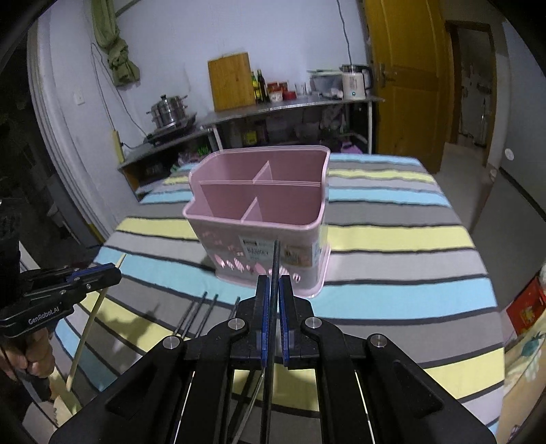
<question>Check which of the spot at pixel column 373, row 180 and the spot at pixel column 260, row 106 is farther from the camera. Tell me briefly.</question>
<answer>I think the spot at pixel column 260, row 106.</answer>
<question>Tell me how much more distant the spot at pixel column 119, row 231 is than the spot at pixel column 312, row 199. Tell me briefly.</question>
<answer>That's about 22.5 centimeters.</answer>
<question>Distance of the spot at pixel column 424, row 104 from the lens? Tell me briefly.</question>
<answer>111.2 centimeters or so.</answer>
<question>Can you tell how far the spot at pixel column 374, row 379 is from the camera? Tell me briefly.</question>
<answer>Close to 4.9 centimeters.</answer>
<question>Give me the depth of the spot at pixel column 269, row 239. Tell me briefly.</question>
<answer>18.7 centimeters or so.</answer>
<question>If you measured straight from the spot at pixel column 374, row 379 to the spot at pixel column 312, row 199 with a ruler, what would you get? Tell me briefly.</question>
<answer>Best guess: 16.5 centimeters.</answer>
